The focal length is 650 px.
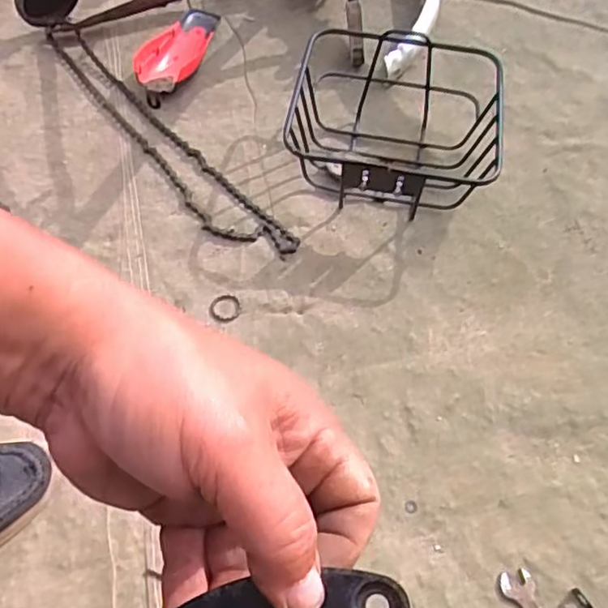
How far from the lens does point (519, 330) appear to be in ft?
2.543

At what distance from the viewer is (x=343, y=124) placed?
91.5 cm

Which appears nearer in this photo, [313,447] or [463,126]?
[313,447]

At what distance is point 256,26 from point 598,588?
871 millimetres

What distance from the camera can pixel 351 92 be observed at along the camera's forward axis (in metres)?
0.927

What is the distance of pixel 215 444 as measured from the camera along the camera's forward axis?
0.625ft

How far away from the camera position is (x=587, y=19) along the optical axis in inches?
40.88

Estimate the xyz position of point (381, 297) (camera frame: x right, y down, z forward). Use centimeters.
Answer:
(9.4, -0.8, 79.1)

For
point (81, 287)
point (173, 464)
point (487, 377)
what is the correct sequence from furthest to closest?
1. point (487, 377)
2. point (81, 287)
3. point (173, 464)

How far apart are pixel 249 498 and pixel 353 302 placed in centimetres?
60.6

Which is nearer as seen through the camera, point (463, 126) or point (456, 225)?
point (456, 225)

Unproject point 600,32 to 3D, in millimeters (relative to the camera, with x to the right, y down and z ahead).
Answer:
(468, -429, 1024)

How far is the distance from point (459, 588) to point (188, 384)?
53.8 centimetres

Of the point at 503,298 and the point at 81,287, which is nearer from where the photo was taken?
the point at 81,287

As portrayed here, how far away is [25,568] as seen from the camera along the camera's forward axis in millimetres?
627

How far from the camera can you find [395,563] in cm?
64.8

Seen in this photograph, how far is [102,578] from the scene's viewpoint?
0.624m

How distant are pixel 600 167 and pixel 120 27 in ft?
2.447

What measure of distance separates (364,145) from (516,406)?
0.405 metres

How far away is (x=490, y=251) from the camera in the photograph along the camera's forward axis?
2.721ft

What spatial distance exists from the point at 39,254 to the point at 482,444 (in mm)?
590

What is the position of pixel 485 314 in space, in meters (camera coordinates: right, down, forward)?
(0.220, 0.013, 0.785)

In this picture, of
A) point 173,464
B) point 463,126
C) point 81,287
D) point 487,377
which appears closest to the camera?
point 173,464
